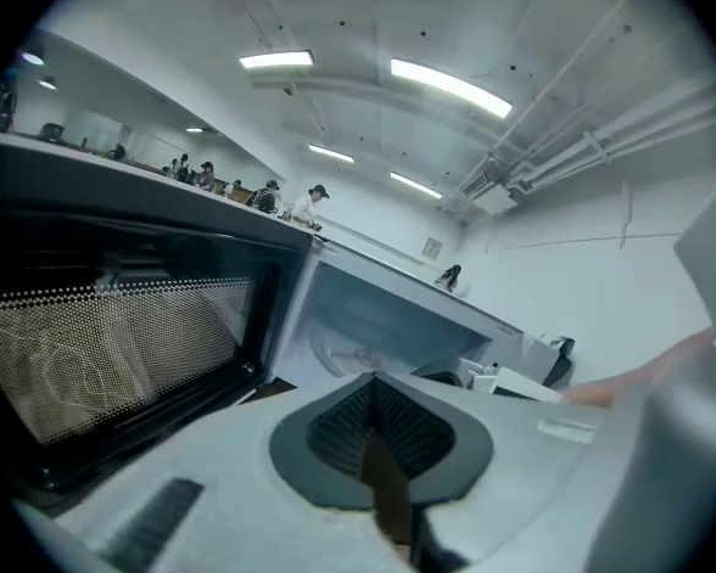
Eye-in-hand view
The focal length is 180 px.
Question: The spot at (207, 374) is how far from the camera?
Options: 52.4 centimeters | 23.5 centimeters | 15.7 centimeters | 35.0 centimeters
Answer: 15.7 centimeters

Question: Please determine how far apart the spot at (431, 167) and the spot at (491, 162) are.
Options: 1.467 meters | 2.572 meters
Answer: 1.467 meters

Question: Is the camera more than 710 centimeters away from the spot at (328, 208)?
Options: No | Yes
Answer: No

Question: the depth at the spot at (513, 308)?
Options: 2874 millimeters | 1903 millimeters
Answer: 1903 millimeters

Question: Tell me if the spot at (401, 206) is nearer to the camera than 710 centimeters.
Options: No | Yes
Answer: Yes

